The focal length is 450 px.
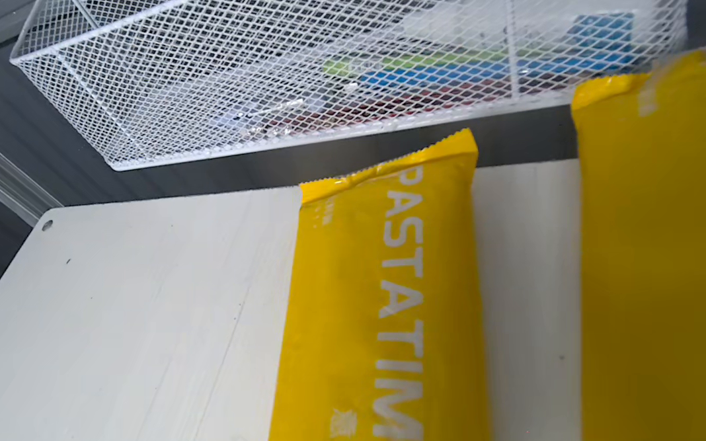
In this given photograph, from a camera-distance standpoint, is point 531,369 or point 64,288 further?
point 64,288

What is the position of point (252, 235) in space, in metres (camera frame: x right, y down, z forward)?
(-0.062, 0.009, 0.259)

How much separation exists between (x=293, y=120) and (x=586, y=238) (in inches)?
7.25

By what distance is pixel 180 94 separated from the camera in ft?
0.926

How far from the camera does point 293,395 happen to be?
157mm

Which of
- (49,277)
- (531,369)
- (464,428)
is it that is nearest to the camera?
(464,428)

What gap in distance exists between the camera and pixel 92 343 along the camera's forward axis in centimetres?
25.3

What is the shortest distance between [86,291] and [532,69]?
0.298 meters

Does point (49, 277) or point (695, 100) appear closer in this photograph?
point (695, 100)

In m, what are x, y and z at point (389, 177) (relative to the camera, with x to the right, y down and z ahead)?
(0.015, -0.018, 0.208)

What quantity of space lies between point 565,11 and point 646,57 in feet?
0.134

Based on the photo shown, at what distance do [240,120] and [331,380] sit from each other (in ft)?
0.650

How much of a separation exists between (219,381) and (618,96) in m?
0.209

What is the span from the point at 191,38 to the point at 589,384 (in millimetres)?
242

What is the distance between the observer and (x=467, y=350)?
0.153 metres

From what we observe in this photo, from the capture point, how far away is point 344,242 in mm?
190

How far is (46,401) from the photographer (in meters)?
0.237

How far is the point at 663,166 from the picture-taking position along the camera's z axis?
0.162 meters

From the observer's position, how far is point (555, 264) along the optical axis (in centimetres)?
18.7

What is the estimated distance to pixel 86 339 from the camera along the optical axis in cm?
25.7

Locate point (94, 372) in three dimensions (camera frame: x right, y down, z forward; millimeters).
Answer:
(-154, 84, 239)

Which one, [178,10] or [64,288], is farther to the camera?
[64,288]

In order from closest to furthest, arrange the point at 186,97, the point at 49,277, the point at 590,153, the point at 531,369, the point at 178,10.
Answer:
the point at 531,369
the point at 590,153
the point at 178,10
the point at 186,97
the point at 49,277
